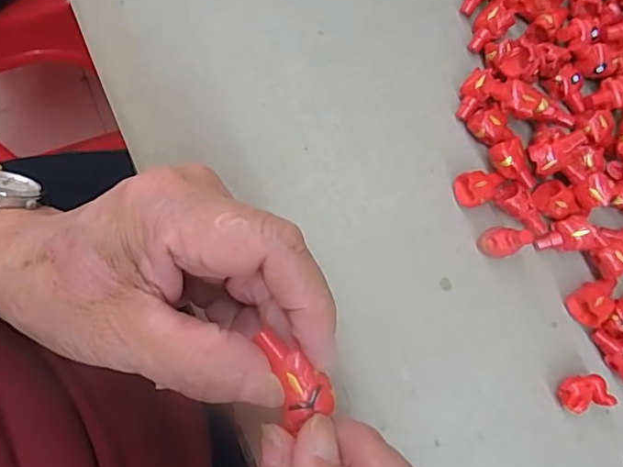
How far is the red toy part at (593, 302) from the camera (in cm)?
24.2
